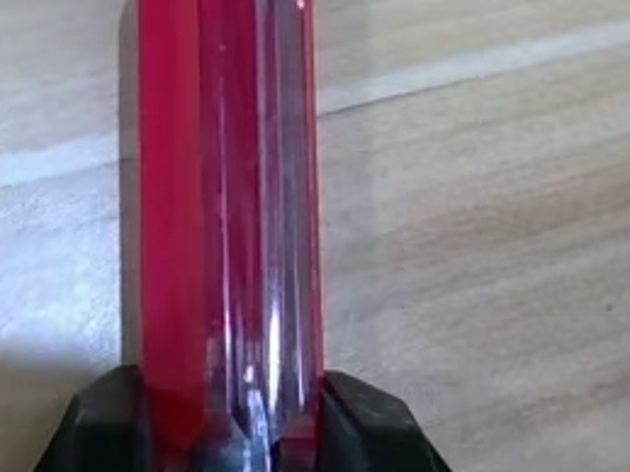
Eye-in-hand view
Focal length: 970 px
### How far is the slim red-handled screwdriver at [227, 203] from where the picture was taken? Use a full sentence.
The image puts the slim red-handled screwdriver at [227, 203] at a depth of 0.113 m.

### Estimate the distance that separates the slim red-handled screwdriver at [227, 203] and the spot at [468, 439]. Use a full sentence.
The actual distance between the slim red-handled screwdriver at [227, 203] and the spot at [468, 439] is close to 0.050 m.

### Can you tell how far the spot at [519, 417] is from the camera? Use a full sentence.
The spot at [519, 417] has a depth from the camera of 0.137 m.

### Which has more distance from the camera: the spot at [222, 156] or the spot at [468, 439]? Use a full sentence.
Given the spot at [468, 439] and the spot at [222, 156], the farther one from the lens is the spot at [468, 439].

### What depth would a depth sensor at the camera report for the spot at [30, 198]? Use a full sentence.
The spot at [30, 198] lies at roughly 0.124 m from the camera.

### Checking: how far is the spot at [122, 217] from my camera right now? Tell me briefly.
The spot at [122, 217] sits 0.127 m from the camera.

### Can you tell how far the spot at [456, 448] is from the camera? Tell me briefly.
The depth of the spot at [456, 448] is 0.133 m.

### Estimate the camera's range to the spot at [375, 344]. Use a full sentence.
Relative to the camera, the spot at [375, 344] sits at a depth of 0.133 m.

